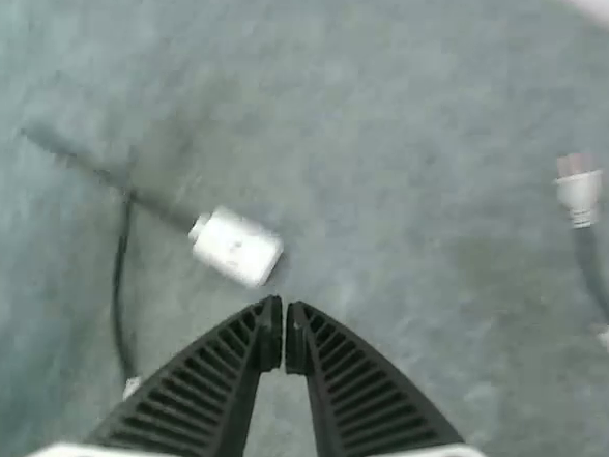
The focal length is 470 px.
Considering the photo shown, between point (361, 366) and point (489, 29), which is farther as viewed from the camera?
point (489, 29)

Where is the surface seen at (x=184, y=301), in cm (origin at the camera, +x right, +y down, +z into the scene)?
(-7.8, 4.8, 30.8)

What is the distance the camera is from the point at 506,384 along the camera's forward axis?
0.313m

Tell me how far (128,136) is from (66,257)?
3.55 inches

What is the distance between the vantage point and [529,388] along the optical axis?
313mm

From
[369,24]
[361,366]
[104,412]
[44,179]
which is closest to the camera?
[361,366]

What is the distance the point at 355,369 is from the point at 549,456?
284 millimetres

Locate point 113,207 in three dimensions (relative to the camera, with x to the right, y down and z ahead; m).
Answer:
(-0.127, -0.014, 0.316)

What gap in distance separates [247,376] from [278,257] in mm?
194

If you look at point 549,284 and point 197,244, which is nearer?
point 197,244

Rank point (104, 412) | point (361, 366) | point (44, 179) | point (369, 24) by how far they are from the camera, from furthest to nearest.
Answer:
point (369, 24) > point (44, 179) > point (104, 412) > point (361, 366)

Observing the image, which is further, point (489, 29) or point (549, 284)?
point (489, 29)

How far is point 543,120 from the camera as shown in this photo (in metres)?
0.351

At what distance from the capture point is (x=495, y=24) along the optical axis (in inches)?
14.35

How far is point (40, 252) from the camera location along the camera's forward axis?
307 mm

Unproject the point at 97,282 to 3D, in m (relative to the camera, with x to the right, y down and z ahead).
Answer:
(-0.133, 0.035, 0.306)

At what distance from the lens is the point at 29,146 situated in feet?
1.047

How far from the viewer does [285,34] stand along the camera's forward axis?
1.148 feet

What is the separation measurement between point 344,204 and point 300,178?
0.117ft

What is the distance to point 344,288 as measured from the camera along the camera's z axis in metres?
0.317

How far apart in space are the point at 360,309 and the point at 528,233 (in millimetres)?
135

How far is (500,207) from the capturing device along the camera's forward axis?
0.335m

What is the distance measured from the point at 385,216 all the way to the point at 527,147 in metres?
0.122
